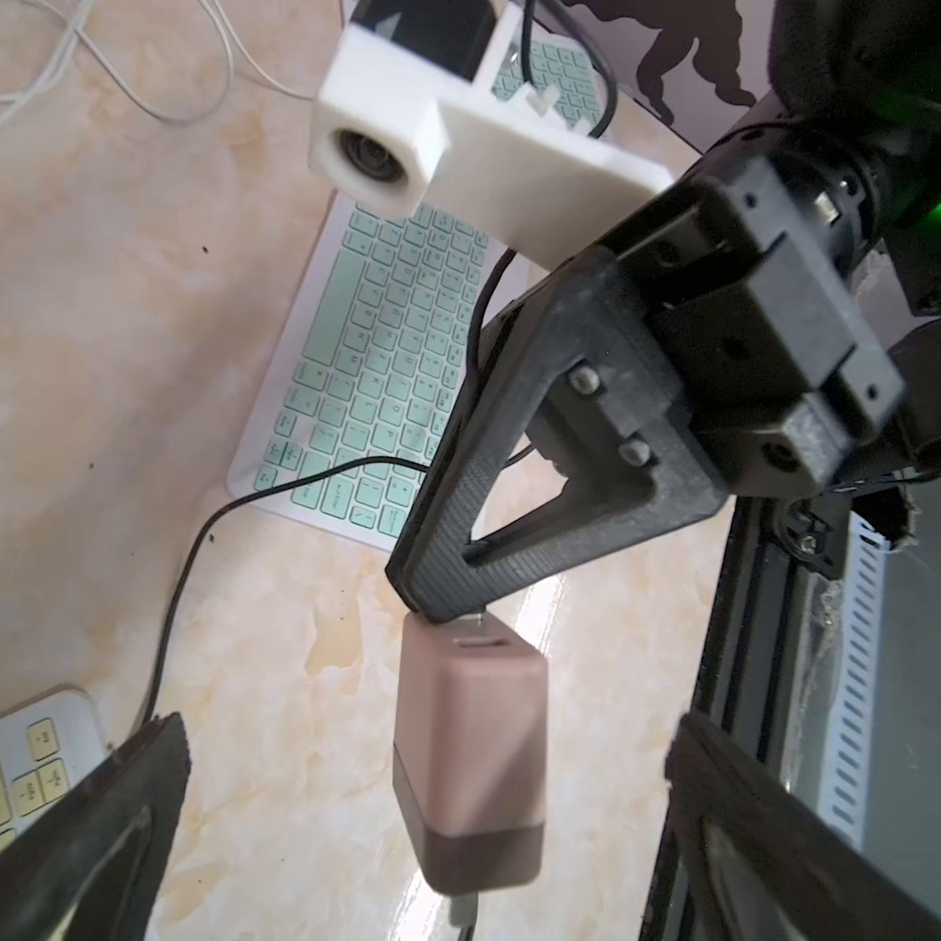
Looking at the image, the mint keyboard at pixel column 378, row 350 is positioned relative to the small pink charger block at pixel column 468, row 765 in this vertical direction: up.
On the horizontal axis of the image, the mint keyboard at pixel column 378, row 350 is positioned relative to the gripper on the left.
